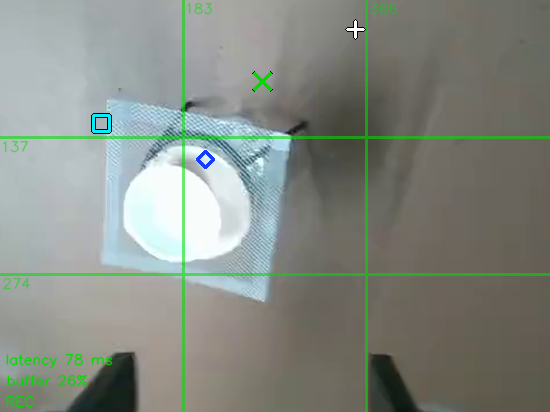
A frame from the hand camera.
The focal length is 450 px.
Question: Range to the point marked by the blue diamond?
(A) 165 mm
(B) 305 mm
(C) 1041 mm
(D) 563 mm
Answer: B

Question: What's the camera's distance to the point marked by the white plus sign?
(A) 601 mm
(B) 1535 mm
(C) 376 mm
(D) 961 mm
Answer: C

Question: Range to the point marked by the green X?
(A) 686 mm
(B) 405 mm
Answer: B

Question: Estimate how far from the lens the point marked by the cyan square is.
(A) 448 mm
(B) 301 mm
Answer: A

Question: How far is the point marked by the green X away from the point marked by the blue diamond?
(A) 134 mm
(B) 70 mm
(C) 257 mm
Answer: A

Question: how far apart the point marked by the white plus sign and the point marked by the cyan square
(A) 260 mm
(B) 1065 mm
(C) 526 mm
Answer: A

